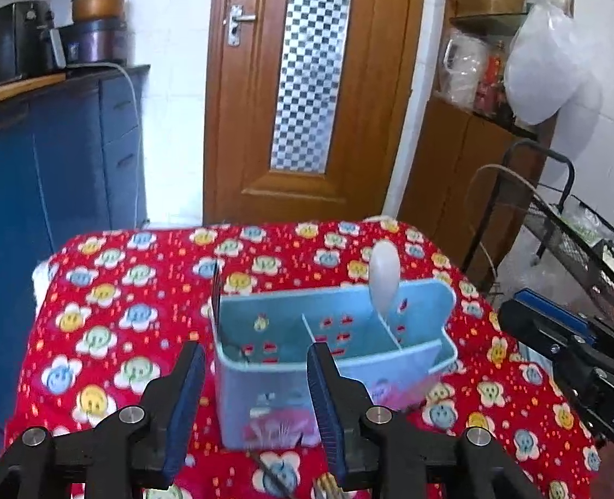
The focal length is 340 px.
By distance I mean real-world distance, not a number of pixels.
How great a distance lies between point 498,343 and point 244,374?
0.36 m

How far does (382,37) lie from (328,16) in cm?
24.1

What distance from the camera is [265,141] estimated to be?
4.586 ft

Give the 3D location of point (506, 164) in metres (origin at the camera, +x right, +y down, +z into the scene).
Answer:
(0.355, -0.150, 0.507)

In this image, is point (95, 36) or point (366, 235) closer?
point (366, 235)

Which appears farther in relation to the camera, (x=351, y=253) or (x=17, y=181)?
(x=17, y=181)

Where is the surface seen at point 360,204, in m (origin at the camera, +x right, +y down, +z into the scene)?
(0.259, -0.216, 1.595)

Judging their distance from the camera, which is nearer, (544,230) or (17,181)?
(544,230)

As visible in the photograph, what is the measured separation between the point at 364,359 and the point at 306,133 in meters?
1.35

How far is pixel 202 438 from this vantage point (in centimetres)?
23.6

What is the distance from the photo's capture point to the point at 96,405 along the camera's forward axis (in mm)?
220

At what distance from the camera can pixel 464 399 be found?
28.7 cm

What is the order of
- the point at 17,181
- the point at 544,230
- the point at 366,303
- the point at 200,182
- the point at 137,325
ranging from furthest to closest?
the point at 200,182, the point at 17,181, the point at 544,230, the point at 137,325, the point at 366,303

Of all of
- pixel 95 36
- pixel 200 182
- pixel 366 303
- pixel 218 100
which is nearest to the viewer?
pixel 366 303

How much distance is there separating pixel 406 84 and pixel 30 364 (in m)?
1.53

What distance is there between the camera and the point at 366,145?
144.7cm

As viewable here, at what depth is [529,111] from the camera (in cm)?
57.1

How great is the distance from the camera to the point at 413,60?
1251 mm

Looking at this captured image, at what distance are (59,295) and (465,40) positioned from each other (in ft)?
4.50

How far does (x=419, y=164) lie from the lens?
130.5 centimetres

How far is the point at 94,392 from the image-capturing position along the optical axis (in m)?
0.23

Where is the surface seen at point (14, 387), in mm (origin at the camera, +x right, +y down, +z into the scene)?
(-700, 336, 538)

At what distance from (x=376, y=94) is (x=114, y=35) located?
1080 mm
